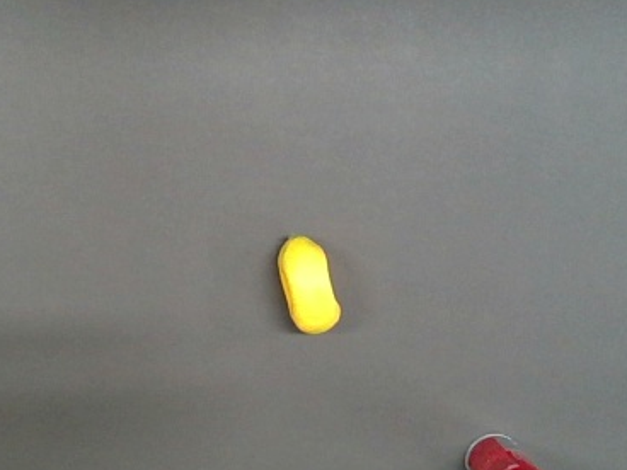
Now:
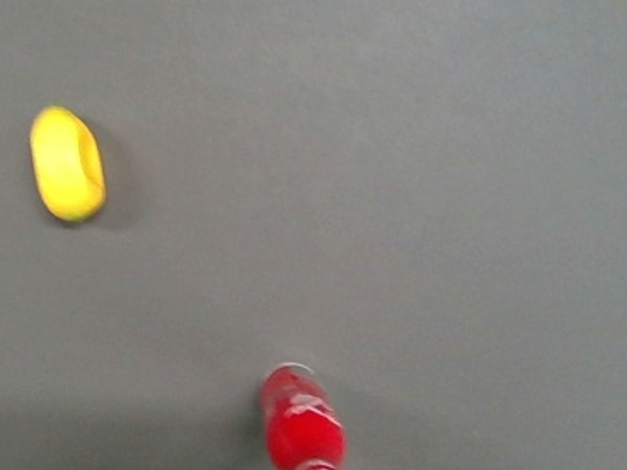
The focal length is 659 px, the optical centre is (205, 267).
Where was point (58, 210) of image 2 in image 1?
[306, 327]
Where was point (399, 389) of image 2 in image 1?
[586, 449]
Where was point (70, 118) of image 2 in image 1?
[311, 244]
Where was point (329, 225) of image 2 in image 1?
[529, 318]
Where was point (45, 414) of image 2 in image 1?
out of view
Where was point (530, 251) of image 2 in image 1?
out of view
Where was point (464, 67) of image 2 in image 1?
out of view
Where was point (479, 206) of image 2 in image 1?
out of view
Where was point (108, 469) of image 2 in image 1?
out of view
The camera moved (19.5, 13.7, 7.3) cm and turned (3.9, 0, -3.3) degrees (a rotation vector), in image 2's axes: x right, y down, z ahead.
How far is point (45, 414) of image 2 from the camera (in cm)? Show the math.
In image 1: out of view, so can't triangulate
Depth by eye ≈ 54.5 cm
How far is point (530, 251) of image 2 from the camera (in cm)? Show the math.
In image 1: out of view, so can't triangulate
Depth by eye ≈ 52.4 cm
